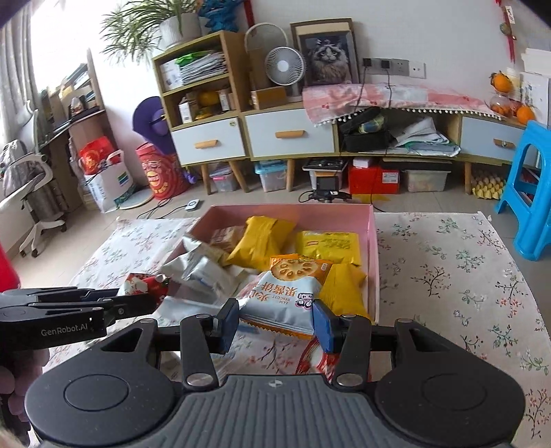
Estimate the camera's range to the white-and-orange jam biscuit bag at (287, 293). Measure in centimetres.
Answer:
14.6 cm
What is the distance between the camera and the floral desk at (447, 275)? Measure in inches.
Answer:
10.5 in
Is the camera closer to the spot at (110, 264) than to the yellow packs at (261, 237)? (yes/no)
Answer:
no
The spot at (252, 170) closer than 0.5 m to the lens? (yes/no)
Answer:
no
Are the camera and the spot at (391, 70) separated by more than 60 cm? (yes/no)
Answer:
yes
